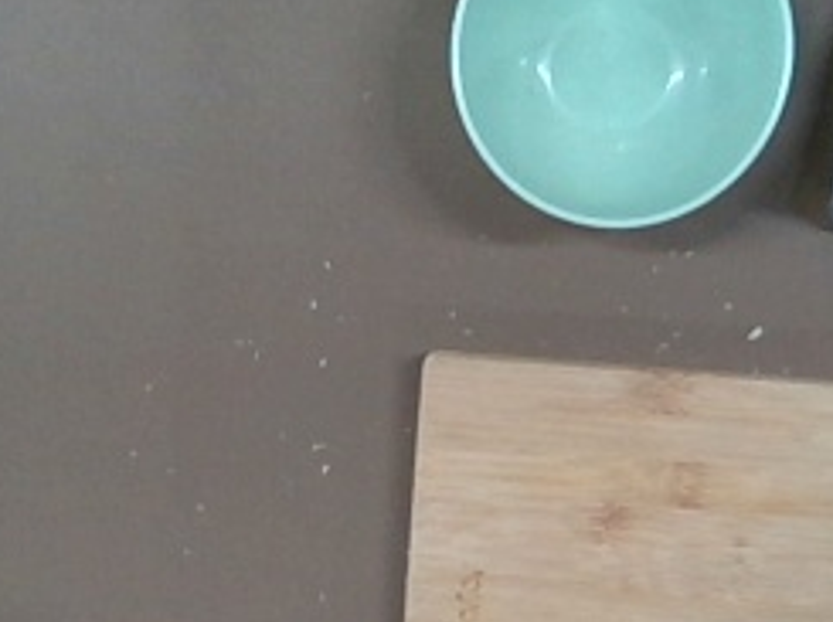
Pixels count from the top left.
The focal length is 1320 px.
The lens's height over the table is fifty-four centimetres.
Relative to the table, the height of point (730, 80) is three centimetres.
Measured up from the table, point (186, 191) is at zero centimetres.
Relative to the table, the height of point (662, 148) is two centimetres.
